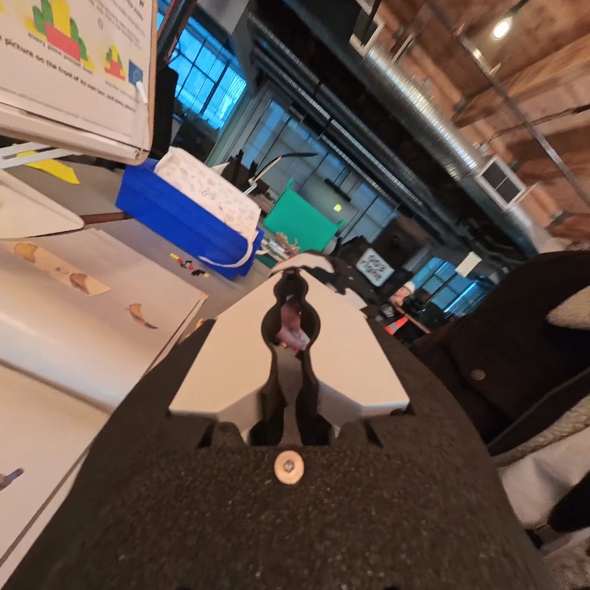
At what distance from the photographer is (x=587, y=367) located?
0.844 feet

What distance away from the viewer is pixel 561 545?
0.706 ft

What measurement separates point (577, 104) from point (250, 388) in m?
4.351

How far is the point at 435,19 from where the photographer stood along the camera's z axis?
110.00 inches

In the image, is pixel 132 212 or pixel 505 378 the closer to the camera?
pixel 505 378

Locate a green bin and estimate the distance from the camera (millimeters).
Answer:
(300, 220), 1454 millimeters

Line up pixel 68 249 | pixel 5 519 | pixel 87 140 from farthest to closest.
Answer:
pixel 68 249 → pixel 87 140 → pixel 5 519

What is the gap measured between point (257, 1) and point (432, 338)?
254.58 inches

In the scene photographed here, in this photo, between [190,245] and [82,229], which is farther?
[190,245]

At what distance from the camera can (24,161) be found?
0.306 m

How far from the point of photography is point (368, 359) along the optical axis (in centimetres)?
7.8

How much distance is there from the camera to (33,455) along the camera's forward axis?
14.1cm

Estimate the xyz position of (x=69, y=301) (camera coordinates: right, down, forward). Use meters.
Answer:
(-0.202, 0.006, 0.222)

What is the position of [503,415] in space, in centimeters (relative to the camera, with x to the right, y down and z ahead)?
(24.4, 14.1, 29.0)

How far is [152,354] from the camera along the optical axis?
0.233 m

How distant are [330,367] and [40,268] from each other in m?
0.311

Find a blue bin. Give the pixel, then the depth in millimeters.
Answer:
(178, 217), 489 millimeters

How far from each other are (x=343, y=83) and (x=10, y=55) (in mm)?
5933

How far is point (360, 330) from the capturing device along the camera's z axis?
0.090 meters
